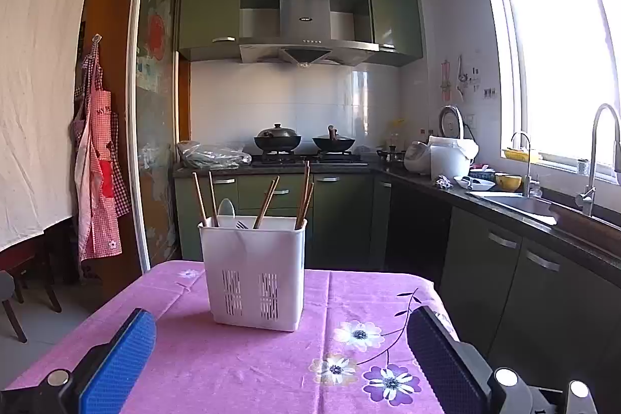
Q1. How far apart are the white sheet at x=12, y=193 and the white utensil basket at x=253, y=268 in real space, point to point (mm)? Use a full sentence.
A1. The vector from the white sheet at x=12, y=193 to the white utensil basket at x=253, y=268 has a length of 979mm.

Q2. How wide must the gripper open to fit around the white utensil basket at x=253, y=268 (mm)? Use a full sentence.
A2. The white utensil basket at x=253, y=268 measures 137mm across.

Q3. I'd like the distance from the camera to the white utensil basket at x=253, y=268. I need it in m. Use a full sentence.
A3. The white utensil basket at x=253, y=268 is at a depth of 0.412m.

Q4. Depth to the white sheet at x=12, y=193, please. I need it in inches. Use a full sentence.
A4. The estimated depth of the white sheet at x=12, y=193 from the camera is 30.9in.

